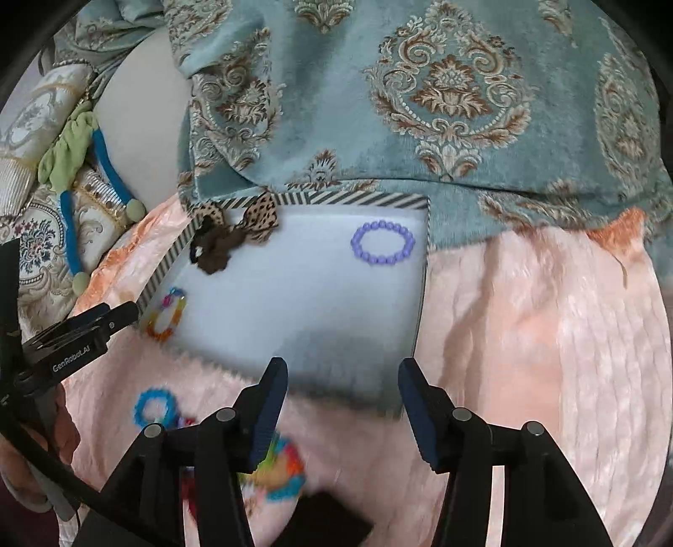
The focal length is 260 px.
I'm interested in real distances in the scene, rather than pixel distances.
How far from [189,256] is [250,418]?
13.33 inches

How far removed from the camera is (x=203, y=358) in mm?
234

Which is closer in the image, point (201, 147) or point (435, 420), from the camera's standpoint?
point (435, 420)

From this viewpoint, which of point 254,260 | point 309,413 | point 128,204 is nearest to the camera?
point 309,413

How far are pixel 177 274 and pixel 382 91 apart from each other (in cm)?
36.9

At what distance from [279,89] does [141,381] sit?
1.333 feet

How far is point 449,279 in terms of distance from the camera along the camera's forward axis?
0.235 m

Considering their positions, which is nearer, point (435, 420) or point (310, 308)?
point (435, 420)

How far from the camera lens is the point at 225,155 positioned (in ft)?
1.112

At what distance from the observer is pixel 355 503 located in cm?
13.9

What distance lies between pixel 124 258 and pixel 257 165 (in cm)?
35.5

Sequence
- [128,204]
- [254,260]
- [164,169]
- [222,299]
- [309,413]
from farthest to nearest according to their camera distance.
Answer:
[128,204], [164,169], [254,260], [222,299], [309,413]

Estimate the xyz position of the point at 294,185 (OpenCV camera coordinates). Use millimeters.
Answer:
(-65, -163, 346)

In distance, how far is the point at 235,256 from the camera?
0.313 metres

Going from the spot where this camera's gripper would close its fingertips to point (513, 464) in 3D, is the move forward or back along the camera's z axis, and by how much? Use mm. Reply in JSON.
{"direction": "back", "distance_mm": 76}

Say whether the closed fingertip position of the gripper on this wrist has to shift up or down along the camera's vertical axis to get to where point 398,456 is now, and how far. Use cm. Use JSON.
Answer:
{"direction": "down", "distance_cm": 7.5}

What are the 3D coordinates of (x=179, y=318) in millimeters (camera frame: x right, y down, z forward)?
(-193, 24, 272)

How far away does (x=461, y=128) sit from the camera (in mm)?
240

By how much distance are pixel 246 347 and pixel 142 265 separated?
0.320 m

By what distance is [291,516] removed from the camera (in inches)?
5.33

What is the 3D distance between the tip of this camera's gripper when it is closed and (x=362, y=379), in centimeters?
7.5

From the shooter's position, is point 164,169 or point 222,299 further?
point 164,169

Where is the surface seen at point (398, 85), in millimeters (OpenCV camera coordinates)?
(72, -261, 231)

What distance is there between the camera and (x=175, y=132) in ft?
1.297

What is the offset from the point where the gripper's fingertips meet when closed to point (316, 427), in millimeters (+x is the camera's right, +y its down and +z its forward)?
(-19, 62, 52)

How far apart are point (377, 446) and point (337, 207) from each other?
0.261 meters

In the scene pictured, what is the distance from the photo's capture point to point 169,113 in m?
0.357
